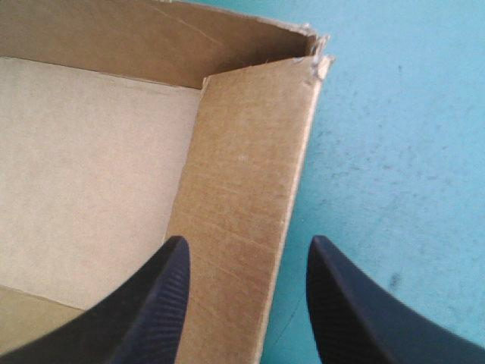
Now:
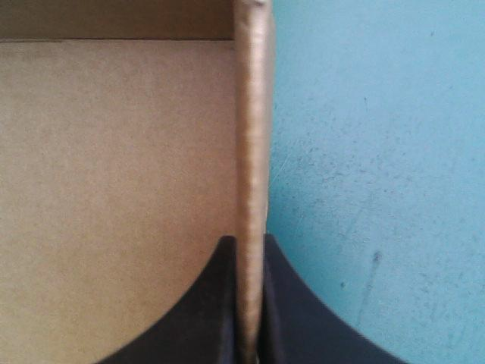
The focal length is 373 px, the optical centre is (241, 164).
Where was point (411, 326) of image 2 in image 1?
out of view
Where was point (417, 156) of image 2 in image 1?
[463, 152]
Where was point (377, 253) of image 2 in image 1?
[396, 276]
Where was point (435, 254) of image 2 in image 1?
[471, 283]
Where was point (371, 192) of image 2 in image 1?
[396, 197]
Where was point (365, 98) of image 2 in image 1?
[400, 67]
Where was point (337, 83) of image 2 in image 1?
[364, 42]
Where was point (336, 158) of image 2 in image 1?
[354, 146]
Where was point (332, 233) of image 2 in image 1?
[339, 246]
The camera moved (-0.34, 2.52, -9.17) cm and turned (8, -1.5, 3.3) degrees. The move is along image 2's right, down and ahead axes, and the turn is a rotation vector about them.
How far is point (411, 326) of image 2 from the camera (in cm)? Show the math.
Same point in image 1: out of view, so can't triangulate
Estimated depth ≈ 31.4 cm
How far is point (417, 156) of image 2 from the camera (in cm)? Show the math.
Same point in image 1: (463, 152)
Lens distortion: small
Without the rotation = (463, 152) rotated by (-8, 1.5, -3.3) degrees = (478, 191)
Parallax in x = 478 - 417 = 61 px
Pixels from centre = 478 - 241 = 237 px
Depth = (focal length * move right - pixels from centre * move ahead) / parallax = (373 * (-0.34) - 237 * (-9.17)) / 61 = (-126.82 - (-2173.29)) / 61 = 2046.47 / 61 = 33.5 cm
